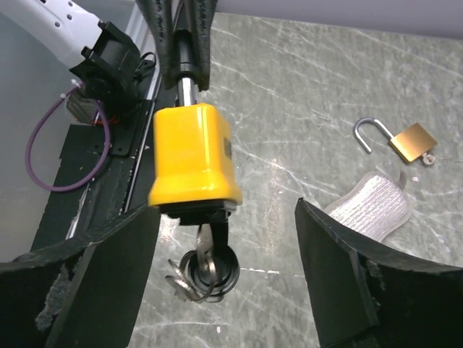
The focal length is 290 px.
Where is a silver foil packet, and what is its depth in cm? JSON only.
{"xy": [372, 204], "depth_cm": 44.4}
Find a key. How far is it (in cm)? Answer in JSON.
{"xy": [210, 255], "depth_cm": 10.0}
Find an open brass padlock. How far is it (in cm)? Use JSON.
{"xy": [406, 141], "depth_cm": 48.8}
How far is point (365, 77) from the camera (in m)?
0.55
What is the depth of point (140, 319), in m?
0.39
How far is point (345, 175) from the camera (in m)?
0.48
